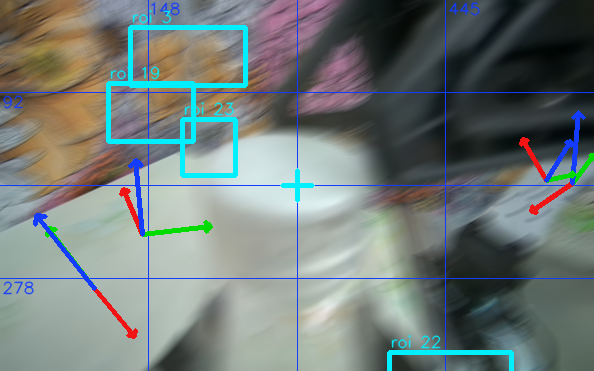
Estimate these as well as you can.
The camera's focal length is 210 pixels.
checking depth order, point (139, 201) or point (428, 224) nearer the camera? point (139, 201)
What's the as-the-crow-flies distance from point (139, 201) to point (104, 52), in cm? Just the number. 30.7
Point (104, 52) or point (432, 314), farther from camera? point (104, 52)
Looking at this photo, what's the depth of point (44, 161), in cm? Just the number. 39.6
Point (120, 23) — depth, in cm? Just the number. 46.0
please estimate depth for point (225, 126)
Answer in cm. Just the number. 73.3
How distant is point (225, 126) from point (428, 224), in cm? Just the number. 68.8
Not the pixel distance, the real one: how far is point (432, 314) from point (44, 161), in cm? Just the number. 74.7
